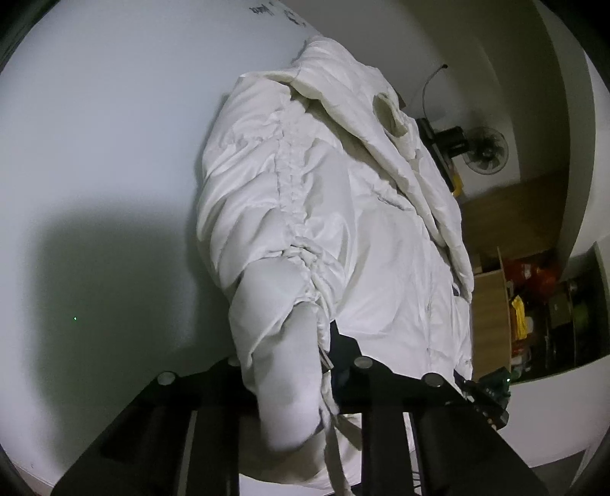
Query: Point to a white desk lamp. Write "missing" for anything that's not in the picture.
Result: missing
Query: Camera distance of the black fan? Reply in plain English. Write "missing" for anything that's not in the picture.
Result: The camera sees the black fan at a depth of 122.5 centimeters.
